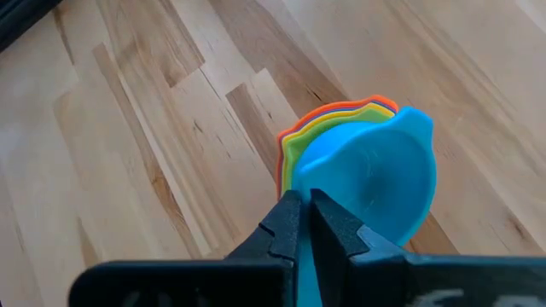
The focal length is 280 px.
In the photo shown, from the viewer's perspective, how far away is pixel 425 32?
8.46 inches

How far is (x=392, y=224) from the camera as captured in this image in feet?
0.435

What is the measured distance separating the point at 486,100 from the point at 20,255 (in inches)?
17.83

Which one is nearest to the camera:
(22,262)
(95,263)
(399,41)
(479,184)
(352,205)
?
(352,205)

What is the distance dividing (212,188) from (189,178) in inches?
0.94

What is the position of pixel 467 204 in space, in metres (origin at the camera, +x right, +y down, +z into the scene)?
(0.134, 0.035, 0.193)

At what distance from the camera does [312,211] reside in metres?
0.091

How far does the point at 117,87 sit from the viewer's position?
283mm

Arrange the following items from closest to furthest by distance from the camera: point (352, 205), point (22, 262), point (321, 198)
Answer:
point (321, 198) < point (352, 205) < point (22, 262)

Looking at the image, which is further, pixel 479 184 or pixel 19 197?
pixel 19 197

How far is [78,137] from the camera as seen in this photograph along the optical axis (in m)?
0.287

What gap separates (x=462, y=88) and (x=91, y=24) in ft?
1.215

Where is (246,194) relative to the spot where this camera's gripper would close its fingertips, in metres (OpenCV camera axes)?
(-0.037, 0.016, 0.125)

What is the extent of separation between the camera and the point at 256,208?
231 mm

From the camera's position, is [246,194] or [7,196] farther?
[7,196]

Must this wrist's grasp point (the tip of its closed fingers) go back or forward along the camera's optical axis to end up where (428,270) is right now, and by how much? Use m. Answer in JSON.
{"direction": "back", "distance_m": 0.074}

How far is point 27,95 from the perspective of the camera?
1.029ft

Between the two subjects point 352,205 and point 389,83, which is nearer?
point 352,205

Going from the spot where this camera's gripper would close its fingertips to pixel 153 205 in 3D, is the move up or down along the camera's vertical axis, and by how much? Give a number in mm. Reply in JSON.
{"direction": "down", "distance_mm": 29}

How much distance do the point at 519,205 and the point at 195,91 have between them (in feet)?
0.881

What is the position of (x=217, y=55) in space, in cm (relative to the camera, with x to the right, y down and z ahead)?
(-5.7, -9.2, 25.8)

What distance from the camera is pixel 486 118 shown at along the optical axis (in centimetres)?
19.7

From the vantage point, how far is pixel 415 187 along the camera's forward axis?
0.417ft

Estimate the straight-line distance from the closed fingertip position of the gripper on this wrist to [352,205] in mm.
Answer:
38

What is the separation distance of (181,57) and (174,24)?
1.50 inches

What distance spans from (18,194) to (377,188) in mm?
371

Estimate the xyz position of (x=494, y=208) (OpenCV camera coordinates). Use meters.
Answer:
(0.149, 0.038, 0.189)
